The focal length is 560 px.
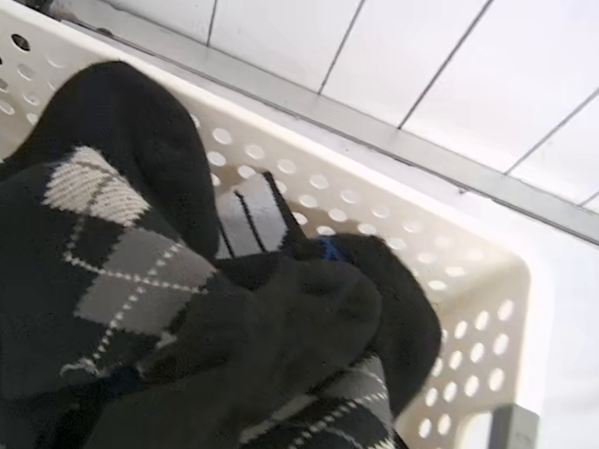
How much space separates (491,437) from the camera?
21.5 centimetres

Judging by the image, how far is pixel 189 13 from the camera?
34.9 cm

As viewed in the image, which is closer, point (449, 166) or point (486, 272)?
point (486, 272)

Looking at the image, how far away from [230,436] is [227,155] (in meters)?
0.12

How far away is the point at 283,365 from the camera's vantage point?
19.1 cm

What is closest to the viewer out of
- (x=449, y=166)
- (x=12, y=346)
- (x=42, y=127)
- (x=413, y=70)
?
(x=12, y=346)

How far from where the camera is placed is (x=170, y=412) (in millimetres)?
170

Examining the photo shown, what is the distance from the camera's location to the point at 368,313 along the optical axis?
21.4 cm

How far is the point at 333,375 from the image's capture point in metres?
0.21

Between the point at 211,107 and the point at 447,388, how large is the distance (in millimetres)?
157

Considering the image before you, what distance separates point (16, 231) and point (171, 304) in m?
0.06

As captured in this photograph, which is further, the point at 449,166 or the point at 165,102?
the point at 449,166

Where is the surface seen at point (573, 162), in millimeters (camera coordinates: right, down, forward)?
(173, -34, 384)

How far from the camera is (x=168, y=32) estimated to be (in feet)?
1.16

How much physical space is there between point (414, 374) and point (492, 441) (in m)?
0.04

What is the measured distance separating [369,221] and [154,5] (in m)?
0.20

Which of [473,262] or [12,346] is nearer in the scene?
[12,346]

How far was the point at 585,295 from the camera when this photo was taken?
1.159 ft

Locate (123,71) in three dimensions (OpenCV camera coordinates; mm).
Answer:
(-67, -54, 212)

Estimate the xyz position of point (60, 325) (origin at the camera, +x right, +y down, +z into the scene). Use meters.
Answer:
(-0.077, 0.031, 0.171)

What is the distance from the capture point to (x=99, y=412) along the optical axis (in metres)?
0.18

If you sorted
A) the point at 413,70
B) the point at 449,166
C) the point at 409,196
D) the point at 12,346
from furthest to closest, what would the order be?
the point at 449,166, the point at 413,70, the point at 409,196, the point at 12,346

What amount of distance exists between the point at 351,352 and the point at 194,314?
6.1 cm
